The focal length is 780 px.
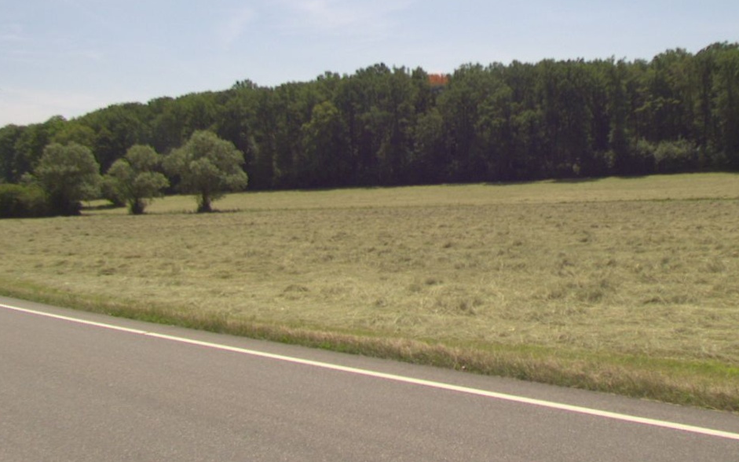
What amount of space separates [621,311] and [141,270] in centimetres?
2380

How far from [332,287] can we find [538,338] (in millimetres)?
10075

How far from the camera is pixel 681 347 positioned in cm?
1117

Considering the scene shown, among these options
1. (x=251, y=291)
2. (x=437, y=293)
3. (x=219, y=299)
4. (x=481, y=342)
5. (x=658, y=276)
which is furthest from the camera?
(x=251, y=291)

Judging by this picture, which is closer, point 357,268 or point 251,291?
point 251,291

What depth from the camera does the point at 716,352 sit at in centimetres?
1045

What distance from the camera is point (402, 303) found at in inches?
732

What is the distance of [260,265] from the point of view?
109 ft

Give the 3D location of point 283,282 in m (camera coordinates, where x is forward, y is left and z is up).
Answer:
(26.79, 2.83, -1.67)

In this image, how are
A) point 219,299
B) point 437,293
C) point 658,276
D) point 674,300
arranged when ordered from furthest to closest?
point 219,299 > point 658,276 > point 437,293 > point 674,300

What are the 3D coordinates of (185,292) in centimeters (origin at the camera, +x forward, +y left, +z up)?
(2535, 573, -189)

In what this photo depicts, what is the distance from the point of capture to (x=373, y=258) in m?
34.2

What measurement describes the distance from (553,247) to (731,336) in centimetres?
2214

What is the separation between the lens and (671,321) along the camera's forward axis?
44.7 ft

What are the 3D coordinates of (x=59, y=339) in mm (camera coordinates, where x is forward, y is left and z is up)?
(10941, 4126, -1402)

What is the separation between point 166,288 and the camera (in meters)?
26.3

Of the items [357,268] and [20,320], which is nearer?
[20,320]

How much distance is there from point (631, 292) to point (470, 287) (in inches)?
169

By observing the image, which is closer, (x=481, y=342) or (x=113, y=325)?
(x=113, y=325)

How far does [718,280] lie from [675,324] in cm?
709

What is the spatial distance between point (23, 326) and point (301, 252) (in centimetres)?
2873

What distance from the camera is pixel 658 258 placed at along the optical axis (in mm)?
25669

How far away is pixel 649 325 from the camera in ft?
44.4
